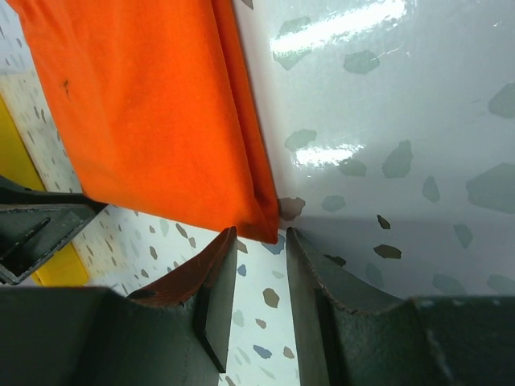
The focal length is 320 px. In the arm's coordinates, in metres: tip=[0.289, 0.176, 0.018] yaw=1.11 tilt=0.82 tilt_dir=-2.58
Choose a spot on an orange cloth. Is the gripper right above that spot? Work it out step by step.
Orange cloth: pixel (146, 80)
Spot straight below the gripper: (261, 236)
Error right in the picture ≈ -0.062 m
Error up in the picture ≈ 0.065 m
Picture right, in the arm's axes = (cos(yaw), sin(yaw)) = (cos(1.11), sin(1.11)) = (0.445, 0.896)
Picture up, in the arm's axes = (-sin(yaw), cos(yaw)) = (-0.896, 0.445)
Move = error right × picture right + error up × picture up = -0.062 × (0.445, 0.896) + 0.065 × (-0.896, 0.445) = (-0.086, -0.027) m
Goal = tip + move = (0.289, 0.176) + (-0.086, -0.027) = (0.203, 0.149) m
Length of the move = √((-0.086)² + (-0.027)²) = 0.090 m
Lined up (within 0.02 m)? 0.090 ≥ 0.02, so no
